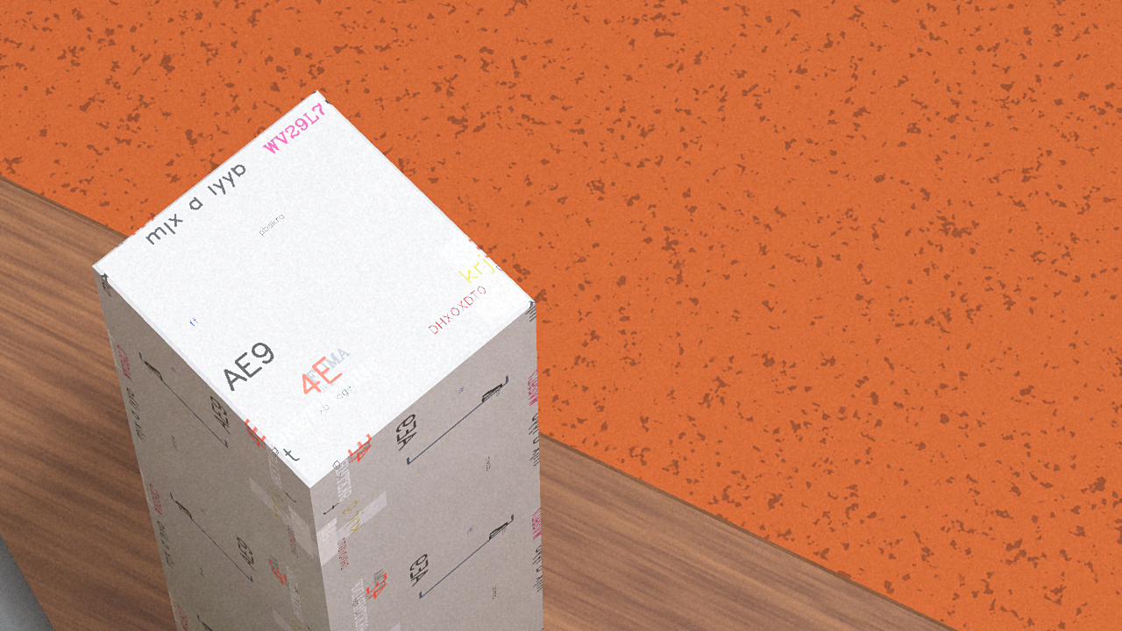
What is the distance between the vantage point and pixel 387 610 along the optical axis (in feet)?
3.073

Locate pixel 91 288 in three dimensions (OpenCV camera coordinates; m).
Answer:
(-0.127, -0.007, 1.107)

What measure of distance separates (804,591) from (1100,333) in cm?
104.1

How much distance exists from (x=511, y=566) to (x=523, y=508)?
2.8 cm

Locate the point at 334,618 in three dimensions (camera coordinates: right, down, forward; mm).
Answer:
(-51, 68, 915)

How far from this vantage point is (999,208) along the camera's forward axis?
2.116 meters

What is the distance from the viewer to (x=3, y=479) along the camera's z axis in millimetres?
1082

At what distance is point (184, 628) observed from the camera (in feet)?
3.435

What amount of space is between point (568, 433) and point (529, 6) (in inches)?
9.84

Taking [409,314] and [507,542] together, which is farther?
[507,542]

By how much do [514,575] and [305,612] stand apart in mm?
75

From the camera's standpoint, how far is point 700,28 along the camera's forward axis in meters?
2.165

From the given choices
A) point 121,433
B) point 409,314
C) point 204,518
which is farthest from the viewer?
point 121,433

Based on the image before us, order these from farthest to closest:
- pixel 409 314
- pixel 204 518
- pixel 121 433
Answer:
1. pixel 121 433
2. pixel 204 518
3. pixel 409 314

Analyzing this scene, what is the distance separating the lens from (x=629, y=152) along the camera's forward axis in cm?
213.2

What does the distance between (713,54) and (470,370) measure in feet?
4.273

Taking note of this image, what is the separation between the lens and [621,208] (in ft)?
6.948

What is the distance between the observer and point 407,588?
3.071 ft

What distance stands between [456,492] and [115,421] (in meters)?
0.199

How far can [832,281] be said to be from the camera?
6.883 feet

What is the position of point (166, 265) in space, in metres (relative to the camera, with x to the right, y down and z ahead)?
(-0.084, -0.011, 0.871)
